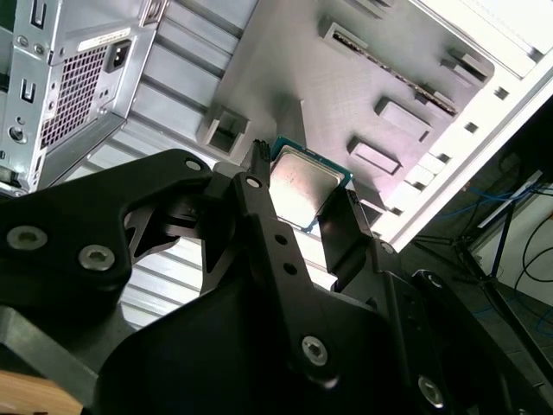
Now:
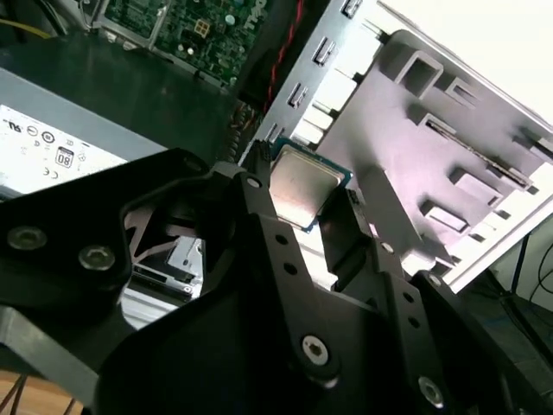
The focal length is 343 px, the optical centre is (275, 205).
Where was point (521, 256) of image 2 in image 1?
[502, 239]
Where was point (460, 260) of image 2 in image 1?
[401, 212]
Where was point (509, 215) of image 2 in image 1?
[449, 158]
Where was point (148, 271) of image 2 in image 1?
out of view
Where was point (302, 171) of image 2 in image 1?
moved
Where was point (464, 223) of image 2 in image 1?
[396, 164]
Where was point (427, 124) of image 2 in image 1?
[334, 36]
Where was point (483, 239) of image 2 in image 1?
[423, 186]
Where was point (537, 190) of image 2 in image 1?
[476, 127]
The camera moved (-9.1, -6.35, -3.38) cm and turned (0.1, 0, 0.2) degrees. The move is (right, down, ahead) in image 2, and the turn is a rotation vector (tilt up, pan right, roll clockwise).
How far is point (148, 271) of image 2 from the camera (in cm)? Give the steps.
In image 1: out of view, so can't triangulate
Depth by eye: about 22.7 cm
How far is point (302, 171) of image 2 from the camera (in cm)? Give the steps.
In image 1: it moved, so can't triangulate
Depth by eye: about 14.6 cm
